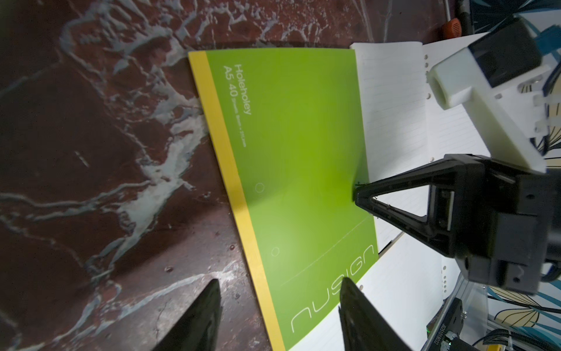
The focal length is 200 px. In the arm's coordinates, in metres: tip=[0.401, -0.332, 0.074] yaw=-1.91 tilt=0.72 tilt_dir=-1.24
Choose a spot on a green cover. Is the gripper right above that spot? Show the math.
Green cover: at (293, 121)
Spot straight below the gripper: (238, 249)
Gap right in the image ~ 0.045 m
Gap up in the image ~ 0.087 m
Image right, in the arm's axes = (cos(yaw), sin(yaw)) = (cos(-1.91), sin(-1.91)) = (-0.333, -0.943)
Image up, in the arm's axes = (-sin(yaw), cos(yaw)) = (0.943, -0.333)
Move = gap right * image right + gap up * image up = 0.045 * (-0.333, -0.943) + 0.087 * (0.943, -0.333) = (0.067, -0.071) m
Goal = tip + move = (0.401, -0.332) + (0.067, -0.071) = (0.468, -0.403) m
Distance to move = sqrt(0.067**2 + (-0.071)**2) = 0.098 m
Lined up (within 0.02 m)? 0.098 >= 0.02, so no
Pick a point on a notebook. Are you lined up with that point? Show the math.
Notebook: at (322, 120)
Spot straight below the gripper: (238, 249)
Gap right in the image ~ 0.077 m
Gap up in the image ~ 0.091 m
Image right, in the arm's axes = (cos(yaw), sin(yaw)) = (cos(-1.91), sin(-1.91)) = (-0.333, -0.943)
Image up, in the arm's axes = (-sin(yaw), cos(yaw)) = (0.943, -0.333)
Move = gap right * image right + gap up * image up = 0.077 * (-0.333, -0.943) + 0.091 * (0.943, -0.333) = (0.060, -0.103) m
Goal = tip + move = (0.401, -0.332) + (0.060, -0.103) = (0.461, -0.435) m
Distance to move = sqrt(0.060**2 + (-0.103)**2) = 0.119 m
Lined up (within 0.02 m)? 0.119 >= 0.02, so no
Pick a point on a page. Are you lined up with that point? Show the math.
Page: at (390, 68)
Spot straight below the gripper: (238, 249)
Gap right in the image ~ 0.180 m
Gap up in the image ~ 0.156 m
Image right, in the arm's axes = (cos(yaw), sin(yaw)) = (cos(-1.91), sin(-1.91)) = (-0.333, -0.943)
Image up, in the arm's axes = (-sin(yaw), cos(yaw)) = (0.943, -0.333)
Move = gap right * image right + gap up * image up = 0.180 * (-0.333, -0.943) + 0.156 * (0.943, -0.333) = (0.087, -0.222) m
Goal = tip + move = (0.401, -0.332) + (0.087, -0.222) = (0.488, -0.554) m
Distance to move = sqrt(0.087**2 + (-0.222)**2) = 0.238 m
Lined up (within 0.02 m)? 0.238 >= 0.02, so no
